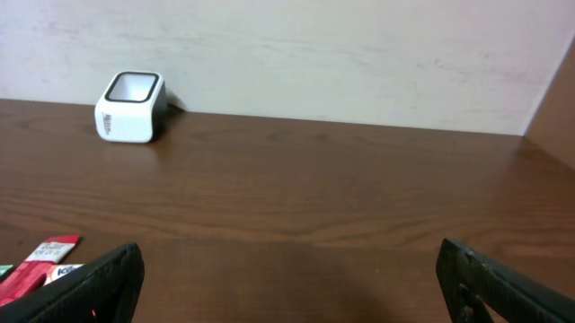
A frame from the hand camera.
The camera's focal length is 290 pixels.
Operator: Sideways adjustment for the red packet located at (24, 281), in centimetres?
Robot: 22.3 cm to the left
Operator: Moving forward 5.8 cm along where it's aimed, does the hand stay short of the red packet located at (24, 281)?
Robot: Yes
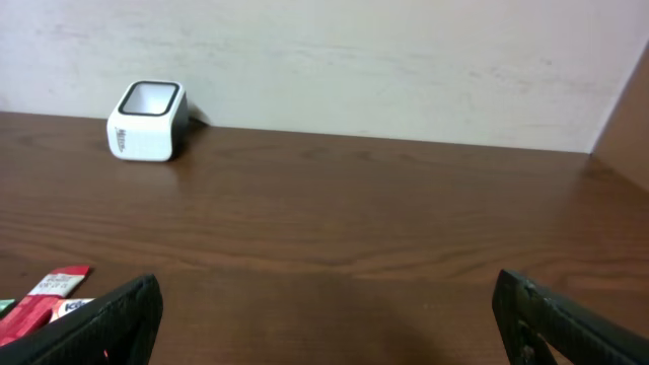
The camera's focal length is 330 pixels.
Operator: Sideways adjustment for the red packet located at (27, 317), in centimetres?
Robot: 22.3 cm to the left
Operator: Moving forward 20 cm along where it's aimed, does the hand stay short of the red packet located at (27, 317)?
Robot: No
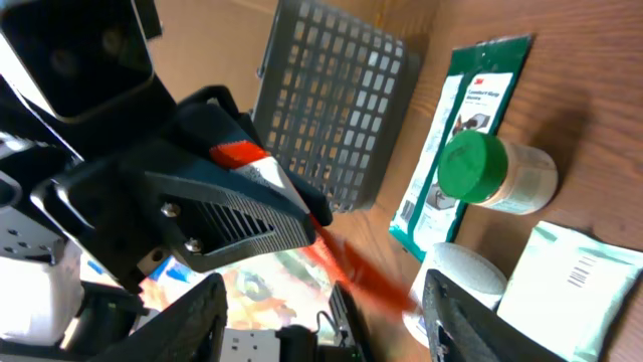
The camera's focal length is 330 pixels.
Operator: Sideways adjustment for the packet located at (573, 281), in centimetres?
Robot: 19.0 cm to the right
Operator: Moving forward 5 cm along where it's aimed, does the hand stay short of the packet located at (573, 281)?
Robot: Yes
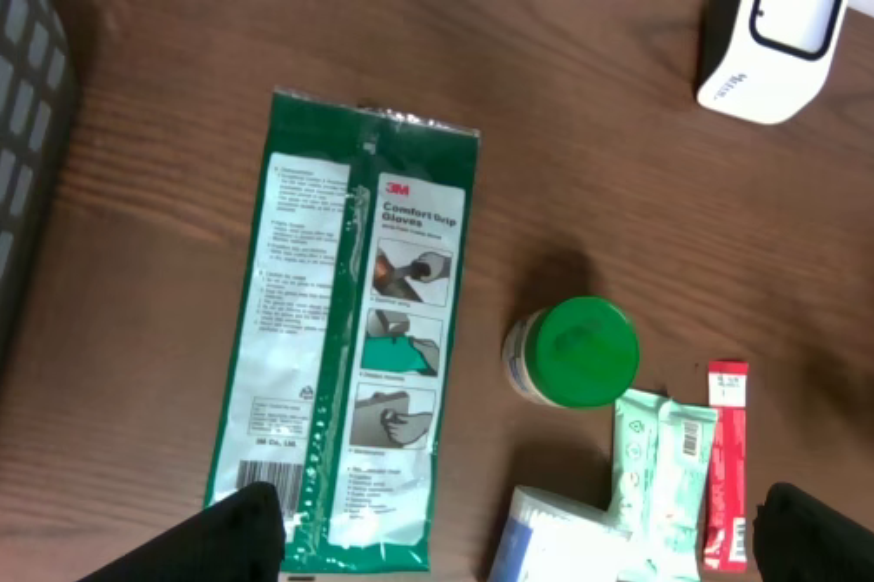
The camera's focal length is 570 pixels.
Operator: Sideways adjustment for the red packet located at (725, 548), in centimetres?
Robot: 15.5 cm to the right
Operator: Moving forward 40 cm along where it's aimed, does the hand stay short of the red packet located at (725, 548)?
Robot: No
